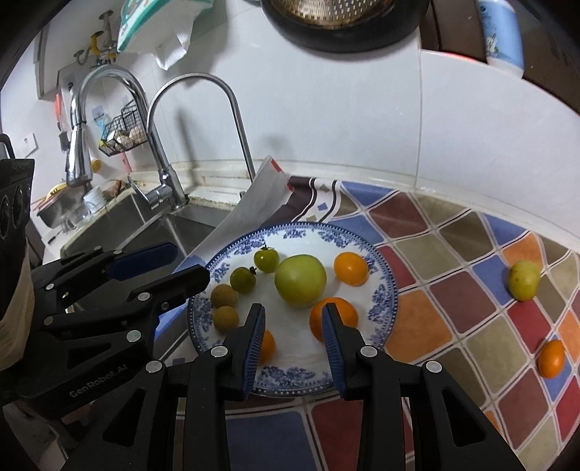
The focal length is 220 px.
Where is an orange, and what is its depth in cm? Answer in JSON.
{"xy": [351, 269], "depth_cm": 21.3}
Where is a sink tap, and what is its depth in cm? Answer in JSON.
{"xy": [170, 187], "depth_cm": 44.1}
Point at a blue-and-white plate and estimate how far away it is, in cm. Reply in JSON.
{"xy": [299, 370], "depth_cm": 16.0}
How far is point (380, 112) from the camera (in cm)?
24.0
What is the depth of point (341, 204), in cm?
33.2
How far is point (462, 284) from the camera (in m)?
0.20
